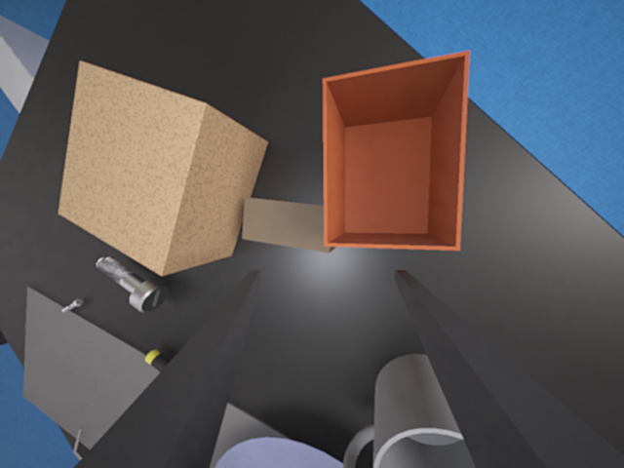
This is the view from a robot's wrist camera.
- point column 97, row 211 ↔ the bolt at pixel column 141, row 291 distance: 4.5 inches.
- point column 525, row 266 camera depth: 7.0 inches.
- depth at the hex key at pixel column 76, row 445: 15.0 inches.
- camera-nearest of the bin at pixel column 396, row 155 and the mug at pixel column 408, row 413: The mug.
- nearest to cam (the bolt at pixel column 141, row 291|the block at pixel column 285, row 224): The block.
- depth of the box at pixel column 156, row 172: 6.5 inches.
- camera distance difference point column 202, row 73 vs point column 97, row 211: 2.3 inches.
